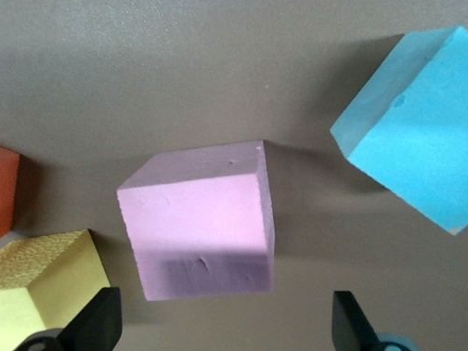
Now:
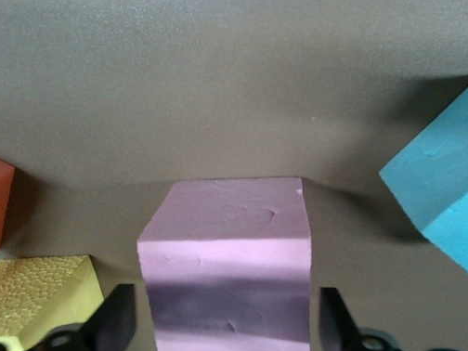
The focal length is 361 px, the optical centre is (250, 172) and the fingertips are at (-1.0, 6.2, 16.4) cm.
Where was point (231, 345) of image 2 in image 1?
[205, 279]
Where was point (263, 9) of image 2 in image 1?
out of view
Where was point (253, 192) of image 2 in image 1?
[219, 152]
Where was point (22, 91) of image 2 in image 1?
[21, 86]
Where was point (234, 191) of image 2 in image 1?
[203, 154]
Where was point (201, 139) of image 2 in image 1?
[175, 115]
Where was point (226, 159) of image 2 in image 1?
[197, 129]
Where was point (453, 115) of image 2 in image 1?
[382, 70]
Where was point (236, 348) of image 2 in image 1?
[210, 282]
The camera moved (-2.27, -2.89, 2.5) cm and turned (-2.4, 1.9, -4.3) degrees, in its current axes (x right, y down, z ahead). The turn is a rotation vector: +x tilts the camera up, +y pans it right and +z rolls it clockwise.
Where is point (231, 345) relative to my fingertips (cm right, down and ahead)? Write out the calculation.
Match in image 1: (205, 279)
Lens distortion: small
Corrected for the turn = (205, 279) rotated by (2.4, -1.9, 4.3) degrees = (186, 259)
Shift in y = 259 − 345 = -86 px
Pixels from centre = 259 − 172 = 87 px
Depth = (focal length × move down − pixels from centre × move ahead) ÷ shift = (361 × (-2.89) − 87 × 2.5) ÷ (-86) = (-1043.29 − 217.5) ÷ (-86) = -1260.79 ÷ (-86) = 14.7 cm
Right of the camera = (x − centre x) × depth ÷ focal length = (231 − 250) × 14.7 ÷ 361 = -0.8 cm
Down from the camera = (y − centre y) × depth ÷ focal length = (345 − 172) × 14.7 ÷ 361 = 7.0 cm
From the fingertips = (right, down, depth) − fingertips = (-0.8, 7.0, 14.7) − (-1.0, 6.2, 16.4) = (0.2, 0.8, -1.7) cm
Between the fingers? yes
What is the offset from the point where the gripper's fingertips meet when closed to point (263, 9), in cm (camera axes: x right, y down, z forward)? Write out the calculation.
Match in image 1: out of view, so can't triangulate
Estimated depth ≈ 15.3 cm
Right of the camera = (x − centre x) × depth ÷ focal length = (263 − 250) × 15.3 ÷ 361 = 0.6 cm
Down from the camera = (y − centre y) × depth ÷ focal length = (9 − 172) × 15.3 ÷ 361 = -6.9 cm
From the fingertips = (right, down, depth) − fingertips = (0.6, -6.9, 15.3) − (-1.0, 6.2, 16.4) = (1.6, -13.1, -1.1) cm
Between the fingers? no
